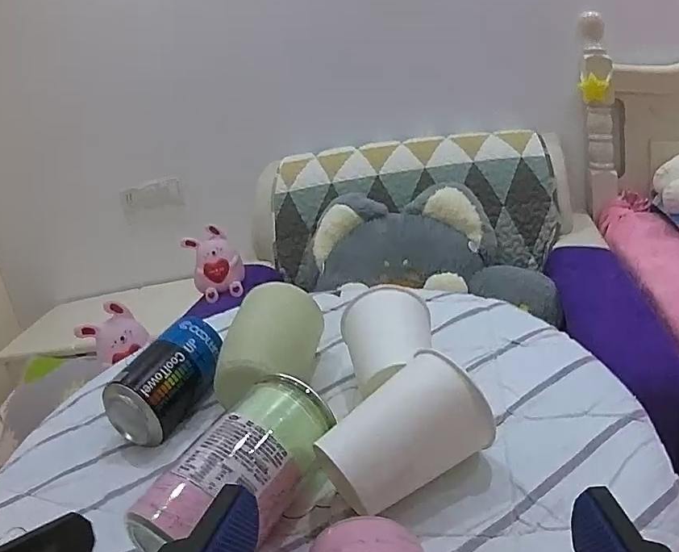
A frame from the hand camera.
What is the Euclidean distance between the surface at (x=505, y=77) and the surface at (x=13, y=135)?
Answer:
The distance is about 1.634 m.
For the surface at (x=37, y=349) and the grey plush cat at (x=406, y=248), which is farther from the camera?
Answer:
The surface at (x=37, y=349) sits farther back.
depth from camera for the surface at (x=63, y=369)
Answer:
1.205 m from the camera.
